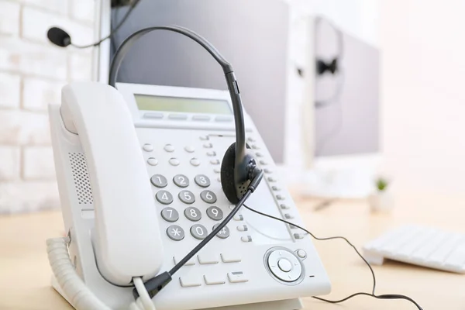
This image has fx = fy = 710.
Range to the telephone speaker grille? approximately 64.7 centimeters
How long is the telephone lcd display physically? approximately 10.6 centimeters
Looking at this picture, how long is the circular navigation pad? approximately 4.1 centimeters
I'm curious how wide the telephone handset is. approximately 4.7 centimeters
